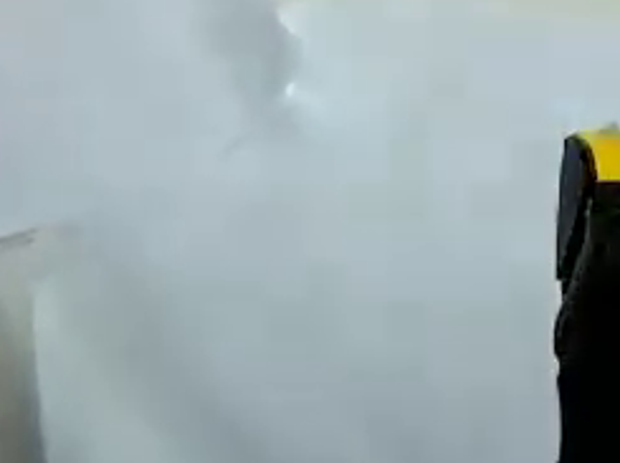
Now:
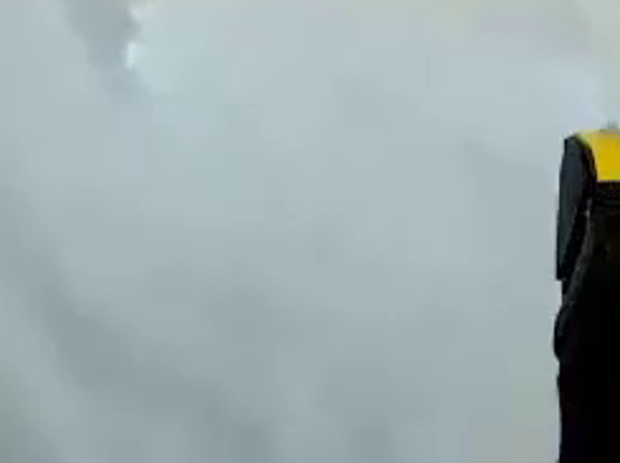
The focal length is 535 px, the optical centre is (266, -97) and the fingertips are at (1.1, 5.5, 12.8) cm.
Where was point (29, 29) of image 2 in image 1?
[151, 43]
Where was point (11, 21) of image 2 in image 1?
[130, 33]
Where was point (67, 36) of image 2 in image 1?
[190, 43]
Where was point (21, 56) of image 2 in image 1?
[142, 76]
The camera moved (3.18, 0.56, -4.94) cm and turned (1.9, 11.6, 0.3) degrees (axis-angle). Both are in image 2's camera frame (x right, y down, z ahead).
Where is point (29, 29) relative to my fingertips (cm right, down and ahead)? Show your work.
Same point in image 1: (151, 43)
Lens distortion: too large to triangulate
Depth by eye ≈ 30.5 cm
Right of the camera ≈ -14.9 cm
Down from the camera ≈ 7.9 cm
From the fingertips = (right, down, depth) - fingertips = (-14.9, 7.9, 30.5) - (1.1, 5.5, 12.8) = (-16.0, 2.4, 17.7) cm
Between the fingers? no
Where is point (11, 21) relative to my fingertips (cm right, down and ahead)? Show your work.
Same point in image 1: (130, 33)
Lens distortion: too large to triangulate
Depth by eye ≈ 30.5 cm
Right of the camera ≈ -16.1 cm
Down from the camera ≈ 7.5 cm
From the fingertips = (right, down, depth) - fingertips = (-16.1, 7.5, 30.5) - (1.1, 5.5, 12.8) = (-17.2, 2.0, 17.7) cm
Between the fingers? no
